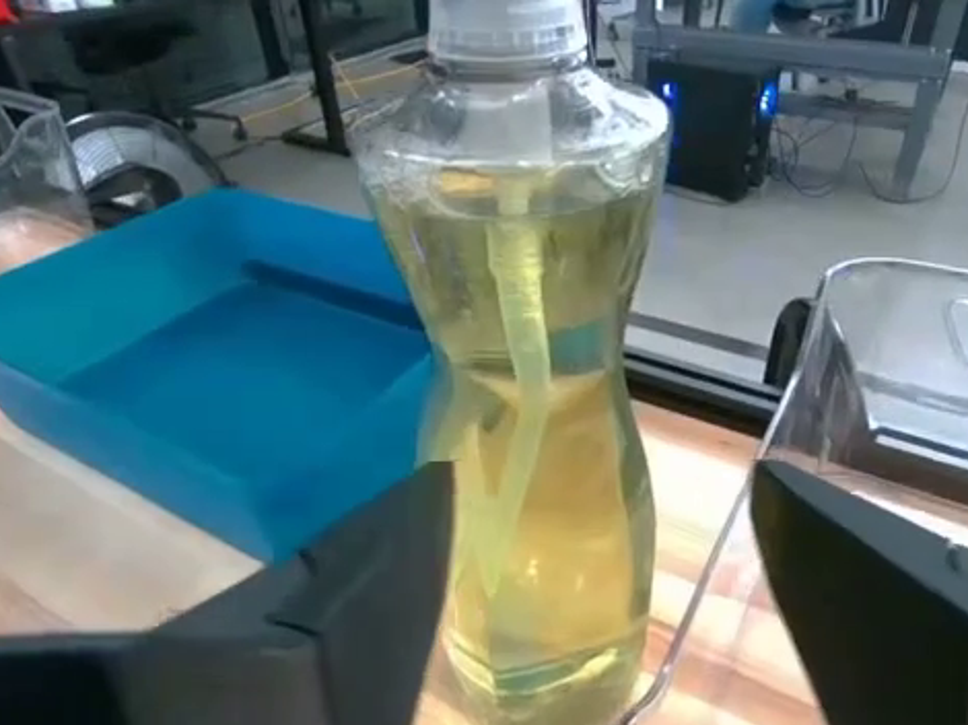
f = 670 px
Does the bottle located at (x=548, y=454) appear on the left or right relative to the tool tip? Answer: left
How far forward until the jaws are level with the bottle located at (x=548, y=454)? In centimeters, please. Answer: 3.3
